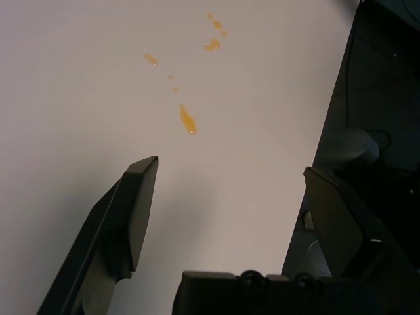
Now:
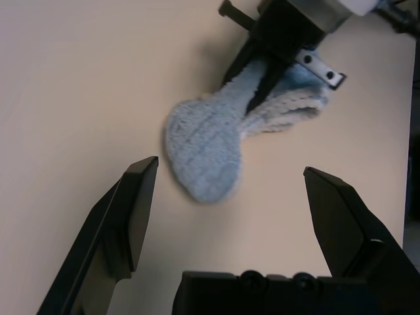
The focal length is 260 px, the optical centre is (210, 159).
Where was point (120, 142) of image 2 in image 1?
[41, 100]
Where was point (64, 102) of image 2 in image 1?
out of view
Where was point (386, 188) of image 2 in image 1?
[291, 190]
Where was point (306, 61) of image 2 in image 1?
moved
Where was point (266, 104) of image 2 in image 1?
moved
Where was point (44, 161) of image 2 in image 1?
out of view
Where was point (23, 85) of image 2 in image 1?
out of view
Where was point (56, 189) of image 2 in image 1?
out of view
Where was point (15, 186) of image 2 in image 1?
out of view
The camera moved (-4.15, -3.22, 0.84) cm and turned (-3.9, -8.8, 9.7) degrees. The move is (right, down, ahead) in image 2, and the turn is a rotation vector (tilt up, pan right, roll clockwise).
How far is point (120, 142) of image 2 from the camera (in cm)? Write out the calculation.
Same point in image 1: (41, 100)
Lens distortion: small
With the camera's turn undone = (41, 100) rotated by (3.9, 8.8, -9.7) degrees = (83, 111)
Disparity in x = 83 − 120 = -37 px
Pixels from centre = 83 − 210 = -127 px
Depth = (focal length × move right − pixels from centre × move ahead) ÷ disparity = (260 × (-4.15) − (-127) × 0.84) ÷ (-37) = (-1079 − (-106.68)) ÷ (-37) = -972.32 ÷ (-37) = 26.3 cm
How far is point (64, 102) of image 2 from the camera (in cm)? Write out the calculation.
Same point in image 1: out of view, so can't triangulate
Depth by eye ≈ 26.2 cm
